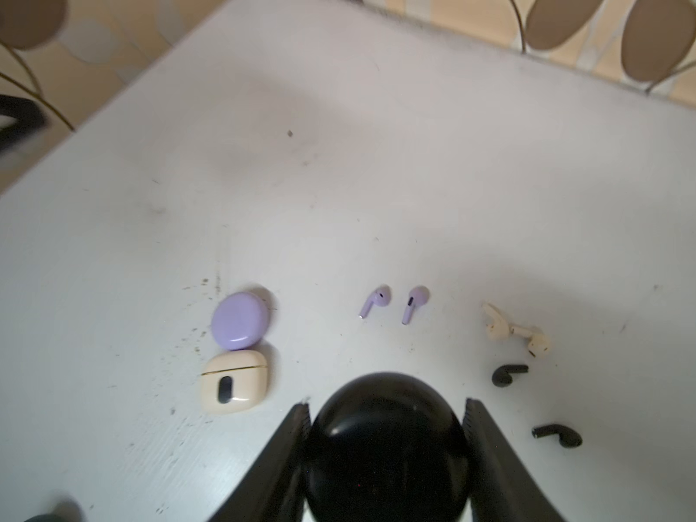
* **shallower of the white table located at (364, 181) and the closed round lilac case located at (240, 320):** The closed round lilac case.
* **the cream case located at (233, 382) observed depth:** 254 mm.
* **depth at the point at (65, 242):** 374 mm.
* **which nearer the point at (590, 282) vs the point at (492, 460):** The point at (492, 460).
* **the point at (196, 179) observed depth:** 375 mm.
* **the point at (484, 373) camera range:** 236 mm.
